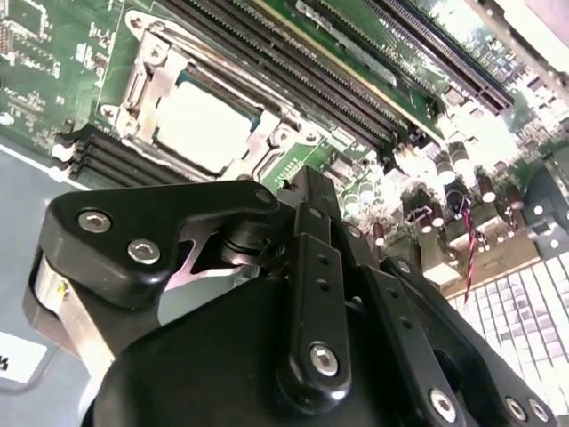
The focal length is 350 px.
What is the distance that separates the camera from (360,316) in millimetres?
88

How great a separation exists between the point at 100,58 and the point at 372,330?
6.72 inches

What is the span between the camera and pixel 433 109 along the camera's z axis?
14.8cm

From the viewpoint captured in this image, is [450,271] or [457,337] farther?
[450,271]

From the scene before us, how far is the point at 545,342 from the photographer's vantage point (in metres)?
0.272

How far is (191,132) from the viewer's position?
0.589 ft

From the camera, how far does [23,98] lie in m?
0.192

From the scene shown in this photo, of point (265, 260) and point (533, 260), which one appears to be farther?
point (533, 260)

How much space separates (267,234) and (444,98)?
10.5 centimetres

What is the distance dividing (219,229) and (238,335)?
0.042 m

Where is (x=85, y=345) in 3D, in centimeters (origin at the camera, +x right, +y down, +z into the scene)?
(-3.9, 2.6, 6.9)

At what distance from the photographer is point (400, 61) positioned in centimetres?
14.7

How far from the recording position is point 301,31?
11.3 cm

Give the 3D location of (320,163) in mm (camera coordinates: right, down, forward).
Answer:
(20, -26, 192)

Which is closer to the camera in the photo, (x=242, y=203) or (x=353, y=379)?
(x=353, y=379)

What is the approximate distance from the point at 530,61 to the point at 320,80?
0.092 m

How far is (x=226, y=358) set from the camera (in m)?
0.062

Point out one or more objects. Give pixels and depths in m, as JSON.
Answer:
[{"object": "cpu", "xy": [200, 124], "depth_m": 0.176}]
